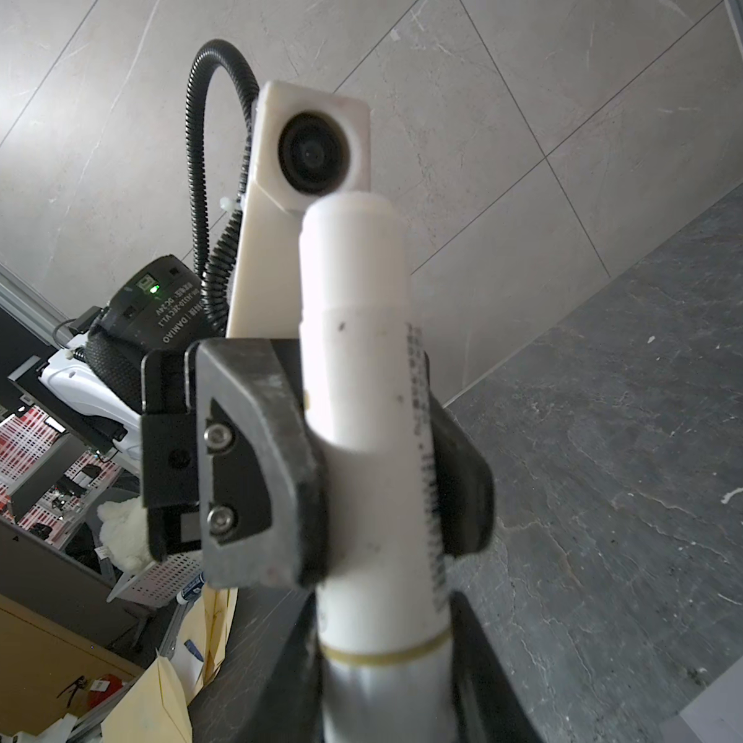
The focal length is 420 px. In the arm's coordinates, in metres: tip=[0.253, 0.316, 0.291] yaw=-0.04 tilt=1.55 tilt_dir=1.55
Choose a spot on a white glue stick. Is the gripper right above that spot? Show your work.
White glue stick: at (386, 641)
Going straight down, the gripper lands at: (386, 609)
Offset right in the image ≈ 0.014 m
Offset up in the image ≈ -0.020 m
Image right, in the arm's axes = (cos(yaw), sin(yaw)) = (cos(-0.04), sin(-0.04)) = (0.999, -0.040)
Image up, in the arm's axes = (-sin(yaw), cos(yaw)) = (0.040, 0.999)
Move = offset right × image right + offset up × image up = 0.014 × (0.999, -0.040) + (-0.020) × (0.040, 0.999) = (0.013, -0.021) m
Target = tip + move = (0.253, 0.316) + (0.013, -0.021) = (0.266, 0.295) m
Length of the move = √(0.013² + (-0.021)²) = 0.025 m
Lined up (within 0.02 m)? 0.025 ≥ 0.02, so no
